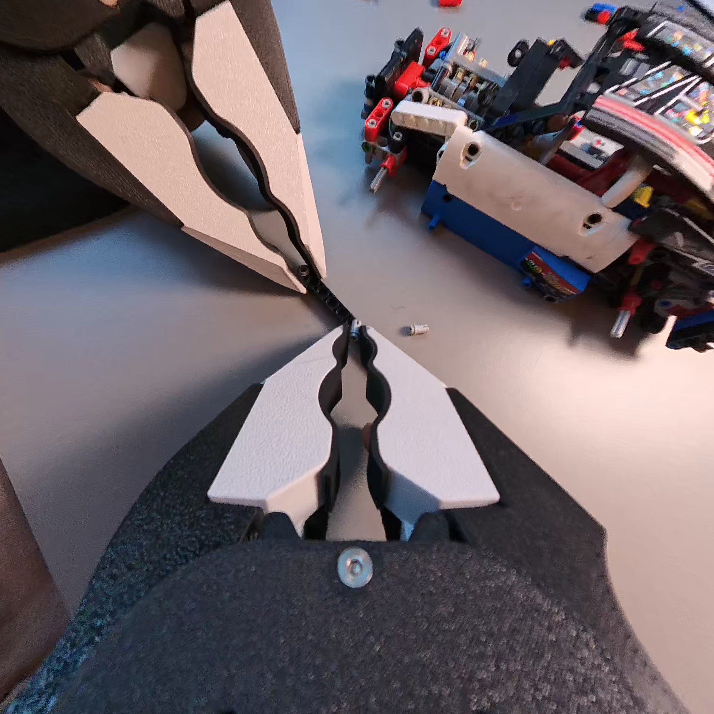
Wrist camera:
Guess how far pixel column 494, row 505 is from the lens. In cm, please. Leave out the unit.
6.3

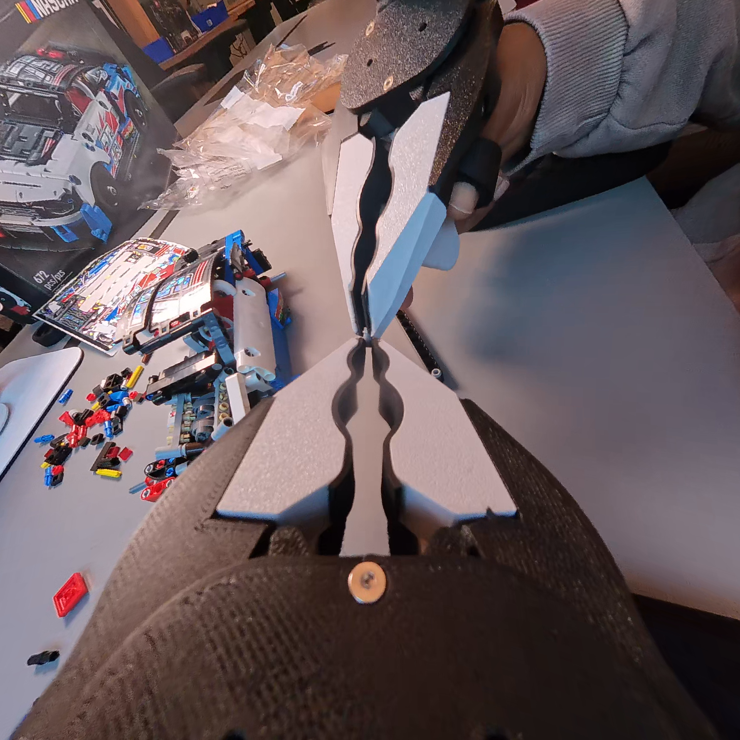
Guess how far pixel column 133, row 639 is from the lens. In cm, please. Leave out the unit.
4.4

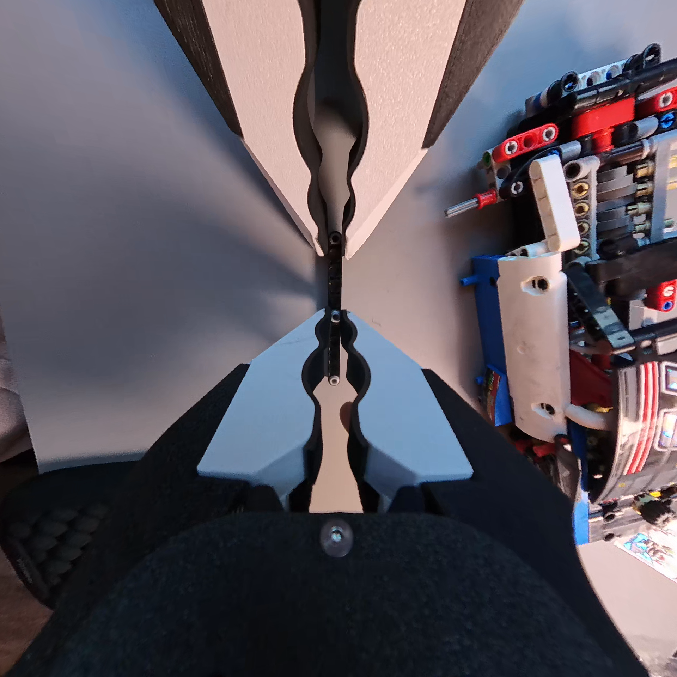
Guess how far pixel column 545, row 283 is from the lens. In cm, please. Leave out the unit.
12.3

